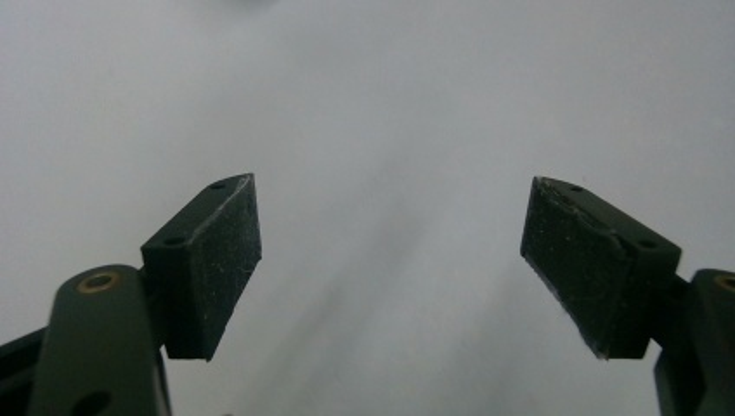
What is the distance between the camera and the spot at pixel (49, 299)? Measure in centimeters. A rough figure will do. Somewhere near 17 centimetres.
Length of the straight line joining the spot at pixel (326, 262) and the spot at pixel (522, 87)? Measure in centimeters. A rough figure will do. Straight line: 14 centimetres.
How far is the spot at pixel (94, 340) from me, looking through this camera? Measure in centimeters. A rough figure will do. Approximately 6 centimetres.
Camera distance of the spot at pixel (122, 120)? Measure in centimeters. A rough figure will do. About 20 centimetres from the camera.
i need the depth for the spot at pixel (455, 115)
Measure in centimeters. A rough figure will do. I'd say 20 centimetres.
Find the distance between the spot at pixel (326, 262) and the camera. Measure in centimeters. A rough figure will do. 18 centimetres.
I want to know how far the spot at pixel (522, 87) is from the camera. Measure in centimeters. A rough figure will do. The spot at pixel (522, 87) sits about 21 centimetres away.
